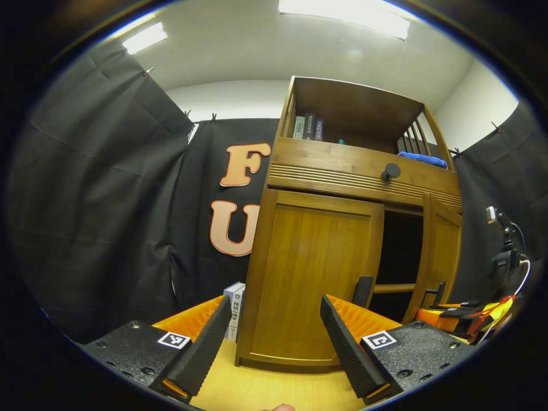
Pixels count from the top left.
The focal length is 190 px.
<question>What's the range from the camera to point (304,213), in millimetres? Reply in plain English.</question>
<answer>In this image, the depth of point (304,213) is roughly 336 mm.</answer>
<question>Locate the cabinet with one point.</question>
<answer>(314,286)</answer>
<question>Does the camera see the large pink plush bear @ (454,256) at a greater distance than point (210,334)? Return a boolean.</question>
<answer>I can't spot any large pink plush bear.</answer>
